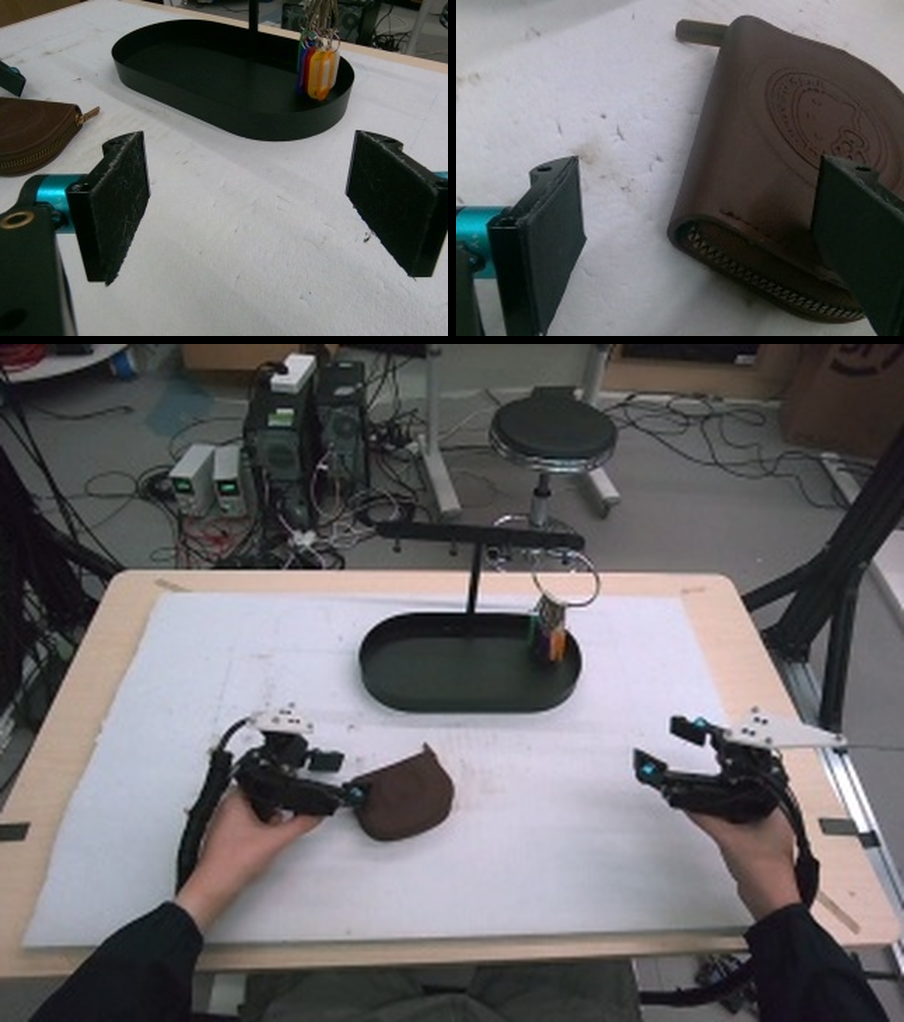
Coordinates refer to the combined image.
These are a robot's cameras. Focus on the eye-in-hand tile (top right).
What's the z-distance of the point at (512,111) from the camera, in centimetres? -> Approximately 12.4 cm.
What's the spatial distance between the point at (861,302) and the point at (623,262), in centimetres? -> They're about 6.3 cm apart.
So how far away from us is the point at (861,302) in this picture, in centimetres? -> That's 7.7 cm.
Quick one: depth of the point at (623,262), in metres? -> The camera is 0.110 m from the point at (623,262).
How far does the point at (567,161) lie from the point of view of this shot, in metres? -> Maybe 0.089 m.
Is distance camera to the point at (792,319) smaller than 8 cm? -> Nope.
